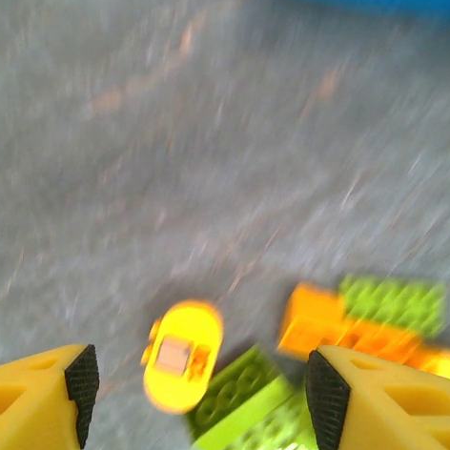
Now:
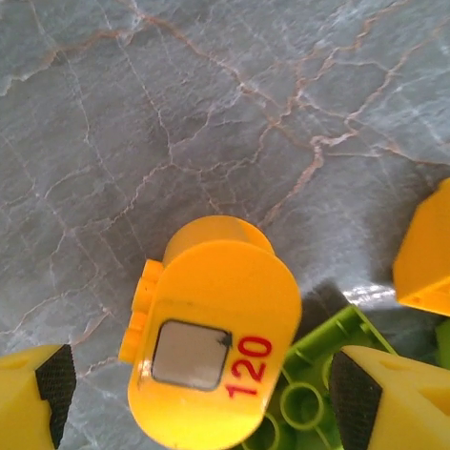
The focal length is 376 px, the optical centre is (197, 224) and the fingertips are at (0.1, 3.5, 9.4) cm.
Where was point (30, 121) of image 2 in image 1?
[114, 256]
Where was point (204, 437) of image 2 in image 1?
[178, 398]
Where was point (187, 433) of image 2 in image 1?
[170, 393]
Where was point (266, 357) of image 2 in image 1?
[208, 355]
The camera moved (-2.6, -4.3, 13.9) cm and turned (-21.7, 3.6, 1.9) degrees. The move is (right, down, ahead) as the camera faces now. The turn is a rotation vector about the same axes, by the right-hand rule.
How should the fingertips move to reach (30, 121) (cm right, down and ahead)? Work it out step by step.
Same point in image 1: (114, 256)
Lens distortion: small
Corrected for the turn = (114, 256) rotated by (21.7, -3.6, -1.9) degrees = (83, 113)
Shift in x = 83 − 30 = 53 px
Pixels from centre = 83 − 197 = -114 px
Depth = (focal length × move right − pixels from centre × move ahead) ÷ shift = (376 × (-2.6) − (-114) × 13.9) ÷ 53 = (-977.6 − (-1584.6)) ÷ 53 = 607 ÷ 53 = 11.5 cm
Right of the camera = (x − centre x) × depth ÷ focal length = (30 − 197) × 11.5 ÷ 376 = -5.1 cm
Down from the camera = (y − centre y) × depth ÷ focal length = (121 − 224) × 11.5 ÷ 376 = -3.2 cm
Offset = (right, down, depth) − fingertips = (-5.1, -3.2, 11.5) − (0.1, 3.5, 9.4) = (-5.2, -6.7, 2.1) cm
Between the fingers? no
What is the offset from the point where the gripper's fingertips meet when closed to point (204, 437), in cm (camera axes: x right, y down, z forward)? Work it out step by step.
Same point in image 1: (178, 398)
Lens distortion: small
Corrected for the turn = (178, 398) rotated by (21.7, -3.6, -1.9) degrees = (160, 246)
Shift in y = 246 − 437 = -191 px
Pixels from centre = 246 − 224 = 22 px
Depth = (focal length × move down − pixels from centre × move ahead) ÷ shift = (376 × (-4.3) − 22 × 13.9) ÷ (-191) = (-1616.8 − 305.8) ÷ (-191) = -1922.6 ÷ (-191) = 10.1 cm
Right of the camera = (x − centre x) × depth ÷ focal length = (204 − 197) × 10.1 ÷ 376 = 0.2 cm
Down from the camera = (y − centre y) × depth ÷ focal length = (437 − 224) × 10.1 ÷ 376 = 5.7 cm
Offset = (right, down, depth) − fingertips = (0.2, 5.7, 10.1) − (0.1, 3.5, 9.4) = (0.1, 2.2, 0.7) cm
Between the fingers? no
